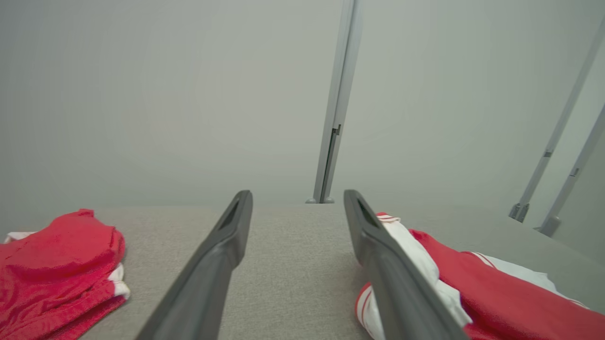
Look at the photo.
what is distance of the point at (151,156) to the camera
Answer: approximately 625 millimetres
i need the depth for the point at (225,156)
Answer: approximately 674 millimetres
Say how far the point at (185,245) is from the point at (345,48).
Answer: approximately 625 millimetres
Compute the depth of the point at (137,243) in camera coordinates.
Answer: approximately 311 millimetres
Which has the larger distance to the camera, the point at (345,48) or the point at (185,245)?
Answer: the point at (345,48)
The point at (526,210) is how far from the camera?
Answer: approximately 1066 millimetres
How far does the point at (188,59) lie from the point of view of this shot?
Answer: approximately 568 millimetres
